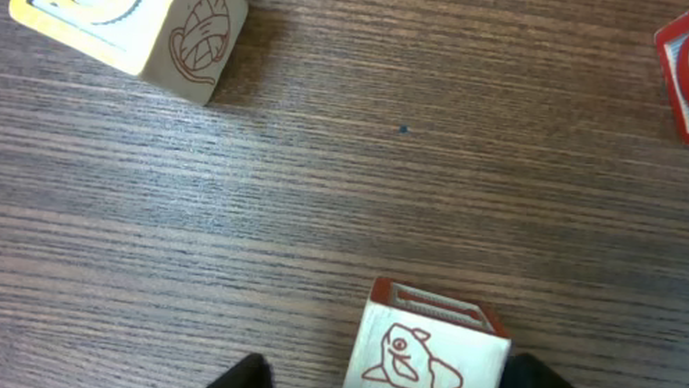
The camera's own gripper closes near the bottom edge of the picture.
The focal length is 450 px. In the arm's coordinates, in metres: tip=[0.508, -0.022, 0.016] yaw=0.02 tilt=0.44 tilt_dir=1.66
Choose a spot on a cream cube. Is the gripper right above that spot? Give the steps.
Cream cube: pixel (431, 349)
Going straight down, the gripper lands at: (388, 378)
Error right in the picture: about 0.009 m
Error up in the picture: about 0.008 m
Picture right, in the arm's axes = (cos(yaw), sin(yaw)) = (cos(0.02), sin(0.02)) = (1.000, 0.020)
Picture up, in the arm's axes = (-sin(yaw), cos(yaw)) = (-0.020, 1.000)
Move = error right * picture right + error up * picture up = 0.009 * (1.000, 0.020) + 0.008 * (-0.020, 1.000) = (0.009, 0.008) m
New position = tip + move = (0.508, -0.022) + (0.009, 0.008) = (0.517, -0.014) m
Length of the move = sqrt(0.009^2 + 0.008^2) = 0.012 m
Lined up (within 0.02 m)? 0.012 < 0.02, so yes
